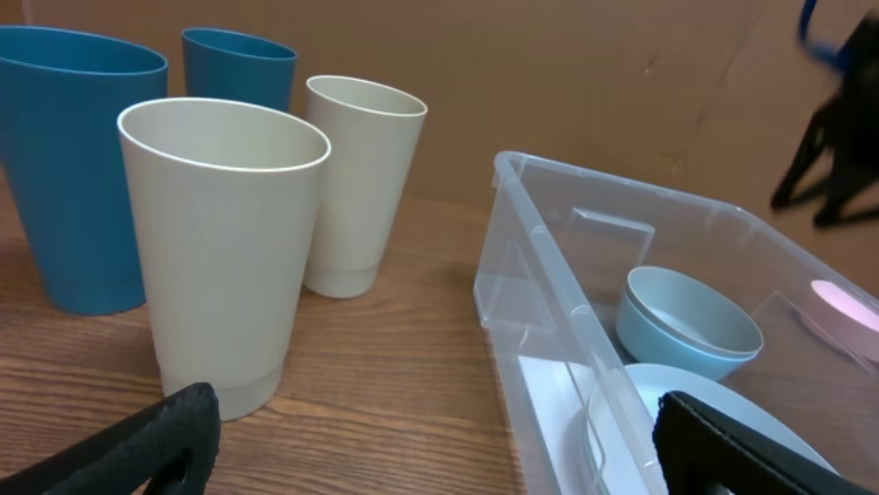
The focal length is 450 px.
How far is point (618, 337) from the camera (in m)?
0.424
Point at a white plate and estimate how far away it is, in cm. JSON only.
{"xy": [657, 378], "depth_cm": 34.2}
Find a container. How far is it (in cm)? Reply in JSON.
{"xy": [587, 224], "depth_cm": 43.7}
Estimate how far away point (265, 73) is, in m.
0.349
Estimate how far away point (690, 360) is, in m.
0.354
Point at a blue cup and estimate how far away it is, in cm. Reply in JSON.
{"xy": [77, 76], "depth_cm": 22.1}
